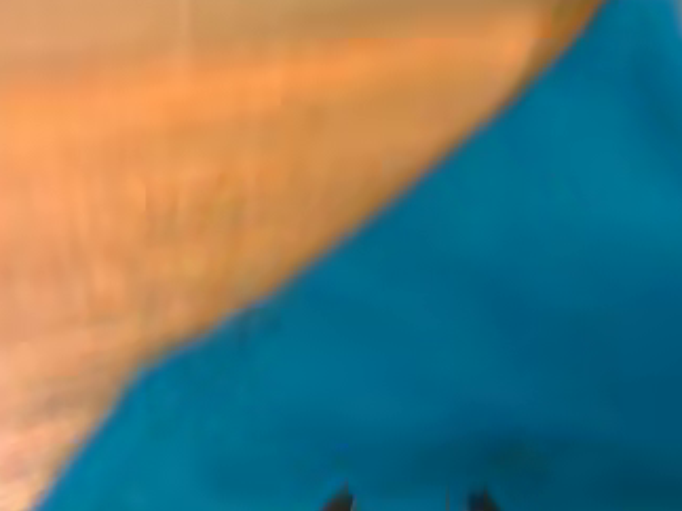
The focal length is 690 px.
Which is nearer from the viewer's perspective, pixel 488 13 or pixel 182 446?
pixel 182 446

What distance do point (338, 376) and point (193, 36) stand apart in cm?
11.2

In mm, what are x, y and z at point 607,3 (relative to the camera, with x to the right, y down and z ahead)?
(101, -96, 254)

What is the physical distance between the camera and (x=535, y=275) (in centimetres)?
21.0

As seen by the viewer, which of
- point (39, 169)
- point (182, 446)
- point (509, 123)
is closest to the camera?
point (182, 446)

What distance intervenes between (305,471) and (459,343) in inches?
2.26

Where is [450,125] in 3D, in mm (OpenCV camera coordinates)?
(37, -43, 226)

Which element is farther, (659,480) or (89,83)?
(89,83)

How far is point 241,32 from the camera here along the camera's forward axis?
22.1 centimetres

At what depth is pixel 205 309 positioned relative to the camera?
0.638 ft

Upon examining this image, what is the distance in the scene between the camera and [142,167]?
208mm

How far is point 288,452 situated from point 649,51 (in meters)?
0.194

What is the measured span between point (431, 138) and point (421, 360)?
0.074 m

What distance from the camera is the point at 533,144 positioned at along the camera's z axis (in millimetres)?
227

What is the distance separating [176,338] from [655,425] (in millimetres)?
143

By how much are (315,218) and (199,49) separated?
6.6 centimetres

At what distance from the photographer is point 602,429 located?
19.4 cm

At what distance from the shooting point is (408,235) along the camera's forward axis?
21.0cm

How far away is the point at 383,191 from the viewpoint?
214 mm

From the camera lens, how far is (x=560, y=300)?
0.208 meters

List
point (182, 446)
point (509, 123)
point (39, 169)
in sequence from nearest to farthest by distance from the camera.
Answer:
point (182, 446), point (39, 169), point (509, 123)

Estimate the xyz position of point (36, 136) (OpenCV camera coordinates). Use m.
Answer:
(-0.086, -0.034, 0.207)
